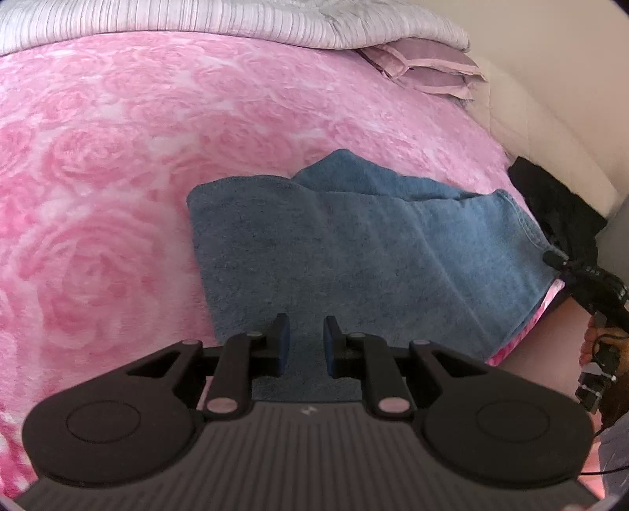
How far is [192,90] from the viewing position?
1.182 ft

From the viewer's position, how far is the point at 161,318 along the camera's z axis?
0.172 meters

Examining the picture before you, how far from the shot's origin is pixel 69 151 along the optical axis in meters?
0.218

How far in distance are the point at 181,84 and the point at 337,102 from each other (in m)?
0.287

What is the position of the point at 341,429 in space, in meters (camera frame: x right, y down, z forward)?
(0.006, 0.036, 0.055)

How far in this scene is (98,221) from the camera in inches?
7.45

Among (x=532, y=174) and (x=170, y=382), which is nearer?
(x=170, y=382)

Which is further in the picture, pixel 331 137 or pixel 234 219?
pixel 331 137

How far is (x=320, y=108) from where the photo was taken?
46.7cm

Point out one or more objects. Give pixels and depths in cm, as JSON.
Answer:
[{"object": "pink rose blanket", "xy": [117, 157], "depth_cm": 23.8}, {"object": "striped quilt", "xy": [196, 19], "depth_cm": 47.5}, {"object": "blue denim garment", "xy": [354, 251], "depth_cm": 24.0}]

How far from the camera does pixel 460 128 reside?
775 millimetres

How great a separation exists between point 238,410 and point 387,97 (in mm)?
765

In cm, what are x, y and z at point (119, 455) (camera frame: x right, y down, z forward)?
(-3.8, 3.9, 4.0)

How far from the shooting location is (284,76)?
50.2 centimetres

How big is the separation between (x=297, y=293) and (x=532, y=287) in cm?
33.3

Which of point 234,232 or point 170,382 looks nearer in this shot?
point 170,382

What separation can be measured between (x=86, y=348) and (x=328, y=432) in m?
0.165

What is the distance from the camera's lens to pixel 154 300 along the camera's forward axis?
6.95 inches
